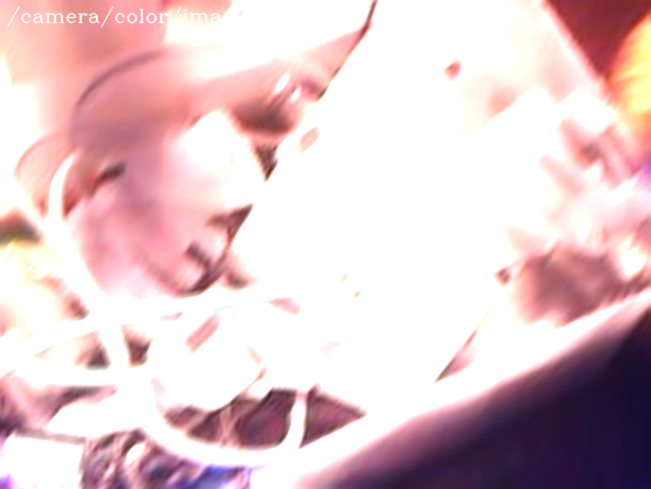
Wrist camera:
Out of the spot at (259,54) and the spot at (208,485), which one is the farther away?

the spot at (259,54)

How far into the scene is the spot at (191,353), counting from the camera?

365mm

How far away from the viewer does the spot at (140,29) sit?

417mm

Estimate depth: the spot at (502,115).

364mm

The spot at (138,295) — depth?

385mm

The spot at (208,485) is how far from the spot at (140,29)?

176mm

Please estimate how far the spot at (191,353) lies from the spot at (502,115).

124mm

